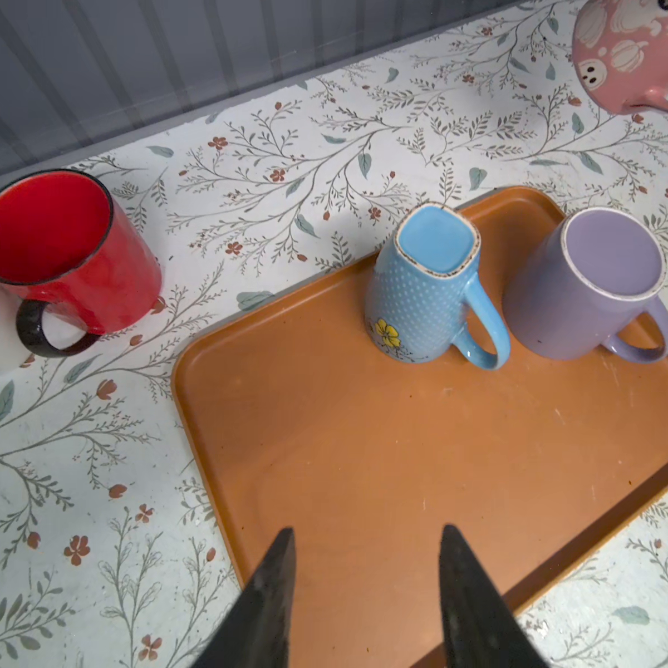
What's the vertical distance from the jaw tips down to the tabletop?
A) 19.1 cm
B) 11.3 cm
A
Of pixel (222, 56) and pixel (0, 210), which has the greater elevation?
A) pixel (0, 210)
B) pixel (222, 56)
A
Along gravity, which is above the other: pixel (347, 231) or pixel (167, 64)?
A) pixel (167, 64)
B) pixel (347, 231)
A
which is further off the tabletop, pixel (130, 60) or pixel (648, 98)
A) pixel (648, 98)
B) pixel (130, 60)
A
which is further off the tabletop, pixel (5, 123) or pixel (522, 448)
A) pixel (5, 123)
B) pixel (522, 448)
A
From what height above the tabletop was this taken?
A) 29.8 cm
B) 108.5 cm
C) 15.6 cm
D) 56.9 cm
A
